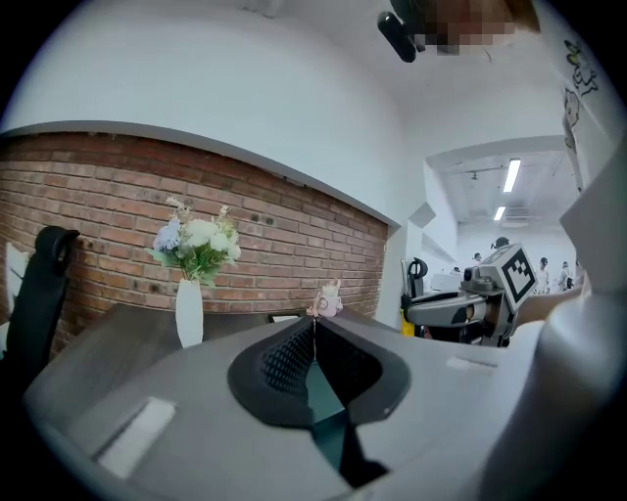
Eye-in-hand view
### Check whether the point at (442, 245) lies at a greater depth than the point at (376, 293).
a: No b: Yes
b

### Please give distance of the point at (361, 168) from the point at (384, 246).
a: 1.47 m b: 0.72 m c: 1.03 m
b

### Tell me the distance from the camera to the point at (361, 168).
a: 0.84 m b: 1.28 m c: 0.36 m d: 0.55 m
a

